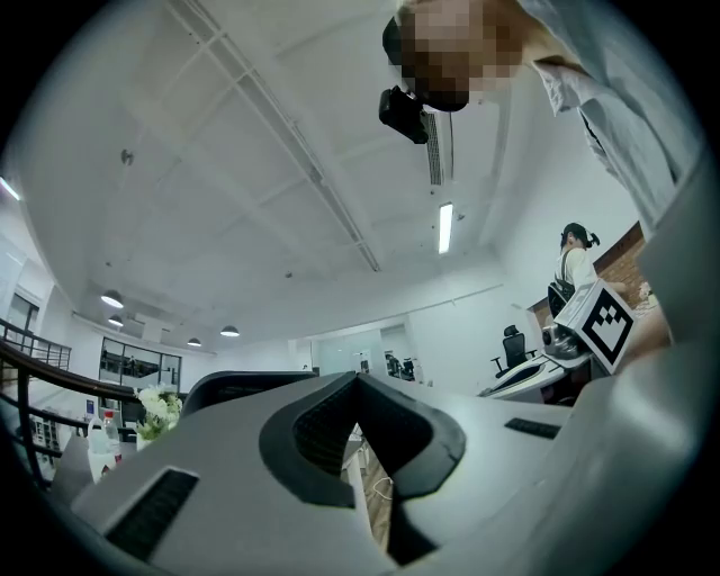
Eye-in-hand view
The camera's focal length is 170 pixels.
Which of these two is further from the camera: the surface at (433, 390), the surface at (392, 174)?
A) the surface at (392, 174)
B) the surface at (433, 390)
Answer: A) the surface at (392, 174)
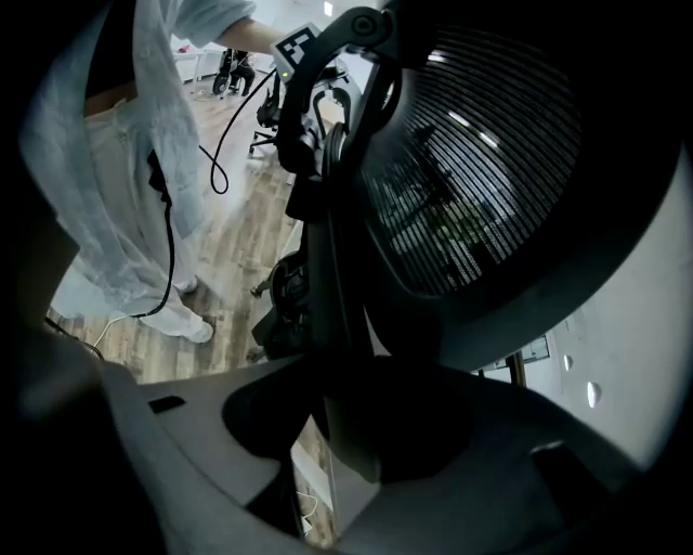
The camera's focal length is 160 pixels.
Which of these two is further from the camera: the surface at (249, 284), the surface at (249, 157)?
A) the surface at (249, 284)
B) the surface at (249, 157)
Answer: B) the surface at (249, 157)
